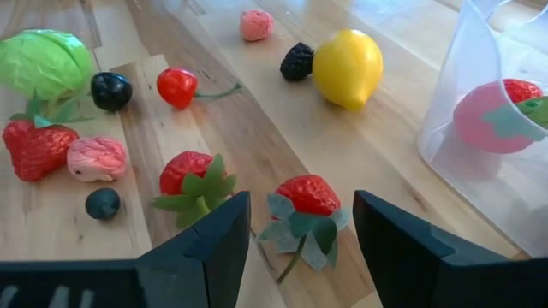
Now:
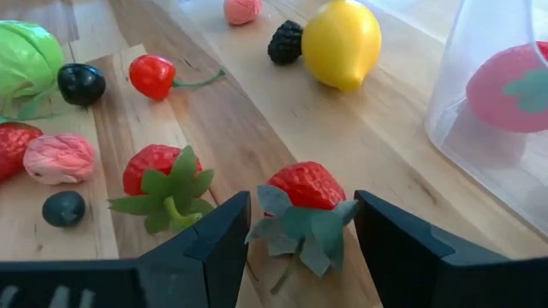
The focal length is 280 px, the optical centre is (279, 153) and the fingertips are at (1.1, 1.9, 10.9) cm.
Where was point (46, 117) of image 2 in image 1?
[81, 120]
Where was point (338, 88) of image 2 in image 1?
[343, 106]
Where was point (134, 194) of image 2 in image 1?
[172, 194]
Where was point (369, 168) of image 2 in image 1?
[369, 178]
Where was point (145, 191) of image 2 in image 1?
[184, 191]
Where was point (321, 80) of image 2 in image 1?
[328, 98]
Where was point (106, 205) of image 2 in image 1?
[138, 202]
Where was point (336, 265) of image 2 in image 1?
[334, 261]
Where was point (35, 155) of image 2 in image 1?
[78, 155]
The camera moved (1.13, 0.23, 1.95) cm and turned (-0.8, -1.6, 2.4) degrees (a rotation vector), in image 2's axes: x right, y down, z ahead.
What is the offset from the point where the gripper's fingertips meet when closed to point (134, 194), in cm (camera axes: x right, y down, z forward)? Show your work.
In image 1: (172, 194)
Lens distortion: small
Without the rotation = (172, 194) rotated by (0.8, 1.6, -2.4) degrees = (183, 194)
Parallax in x = 183 − 134 = 49 px
Pixels from centre = 183 − 279 = -96 px
Depth = (focal length × move right − pixels from centre × move ahead) / parallax = (280 × 1.13 − (-96) × 1.95) / 49 = (316.4 − (-187.2)) / 49 = 503.6 / 49 = 10.3 cm
Right of the camera = (x − centre x) × depth / focal length = (134 − 279) × 10.3 / 280 = -5.3 cm
Down from the camera = (y − centre y) × depth / focal length = (194 − 153) × 10.3 / 280 = 1.5 cm
Offset = (right, down, depth) − fingertips = (-5.3, 1.5, 10.3) − (1.1, 1.9, 10.9) = (-6.4, -0.4, -0.6) cm
Between the fingers? no
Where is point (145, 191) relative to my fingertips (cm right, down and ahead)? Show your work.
In image 1: (184, 191)
Lens distortion: small
Without the rotation = (184, 191) rotated by (0.8, 1.6, -2.4) degrees = (194, 190)
Parallax in x = 194 − 145 = 49 px
Pixels from centre = 194 − 279 = -85 px
Depth = (focal length × move right − pixels from centre × move ahead) / parallax = (280 × 1.13 − (-85) × 1.95) / 49 = (316.4 − (-165.75)) / 49 = 482.15 / 49 = 9.8 cm
Right of the camera = (x − centre x) × depth / focal length = (145 − 279) × 9.8 / 280 = -4.7 cm
Down from the camera = (y − centre y) × depth / focal length = (191 − 153) × 9.8 / 280 = 1.3 cm
Offset = (right, down, depth) − fingertips = (-4.7, 1.3, 9.8) − (1.1, 1.9, 10.9) = (-5.8, -0.6, -1.1) cm
Between the fingers? no
